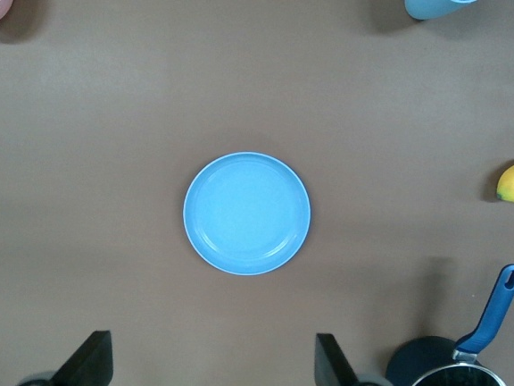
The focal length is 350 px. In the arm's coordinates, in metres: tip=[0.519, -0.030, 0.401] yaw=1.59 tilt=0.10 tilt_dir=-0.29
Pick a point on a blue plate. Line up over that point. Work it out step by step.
Blue plate: at (246, 205)
Spot straight below the gripper: (238, 200)
Error right in the picture ~ 0.014 m
Error up in the picture ~ -0.008 m
Picture right, in the arm's axes = (cos(yaw), sin(yaw)) = (cos(1.59), sin(1.59)) = (-0.019, 1.000)
Picture up, in the arm's axes = (-sin(yaw), cos(yaw)) = (-1.000, -0.019)
Move = error right * picture right + error up * picture up = 0.014 * (-0.019, 1.000) + (-0.008) * (-1.000, -0.019) = (0.008, 0.014) m
New position = tip + move = (0.519, -0.030) + (0.008, 0.014) = (0.527, -0.016) m
Distance to move = sqrt(0.008**2 + 0.014**2) = 0.016 m
Lined up already (within 0.02 m)? 0.016 < 0.02, so yes
